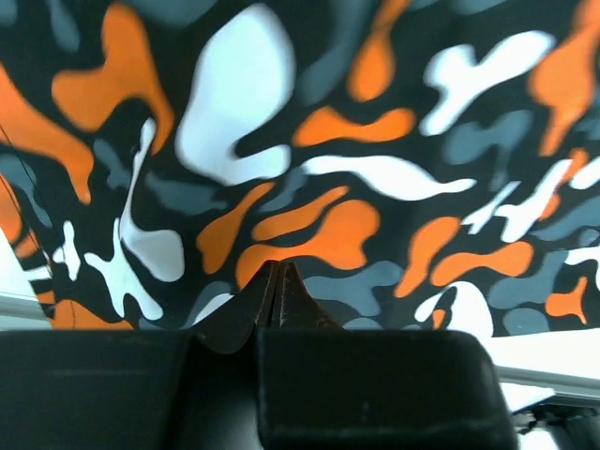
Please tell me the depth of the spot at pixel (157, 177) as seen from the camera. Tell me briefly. Approximately 13.9 centimetres.
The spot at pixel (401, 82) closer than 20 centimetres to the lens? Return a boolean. true
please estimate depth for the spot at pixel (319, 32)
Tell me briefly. 11.1 centimetres or so.
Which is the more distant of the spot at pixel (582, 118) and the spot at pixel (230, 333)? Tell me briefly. Probably the spot at pixel (582, 118).
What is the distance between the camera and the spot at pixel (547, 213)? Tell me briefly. About 17.5 centimetres.
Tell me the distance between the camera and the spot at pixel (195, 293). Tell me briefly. Looks like 18.2 centimetres.
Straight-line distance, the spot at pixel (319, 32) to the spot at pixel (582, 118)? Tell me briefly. Somewhere around 11.0 centimetres.
